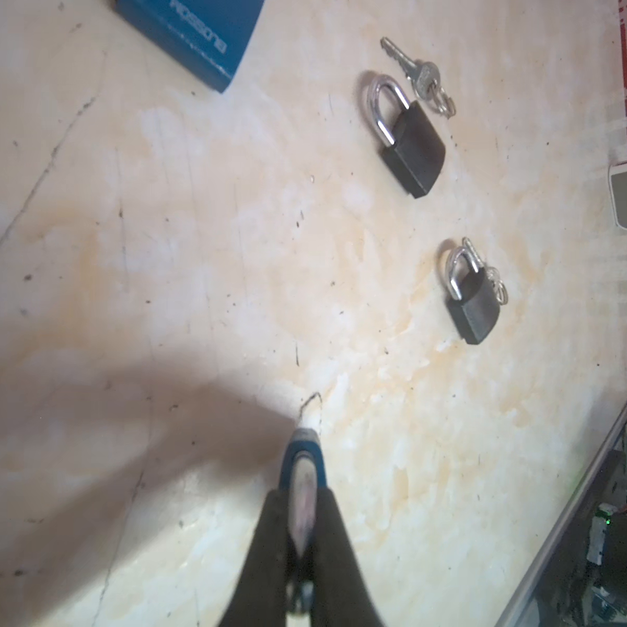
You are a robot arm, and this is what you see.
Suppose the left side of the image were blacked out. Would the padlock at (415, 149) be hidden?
no

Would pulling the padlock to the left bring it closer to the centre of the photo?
yes

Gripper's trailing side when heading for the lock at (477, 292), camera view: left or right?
left

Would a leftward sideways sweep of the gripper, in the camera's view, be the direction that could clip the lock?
no

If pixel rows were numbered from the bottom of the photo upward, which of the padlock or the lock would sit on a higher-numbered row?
the padlock

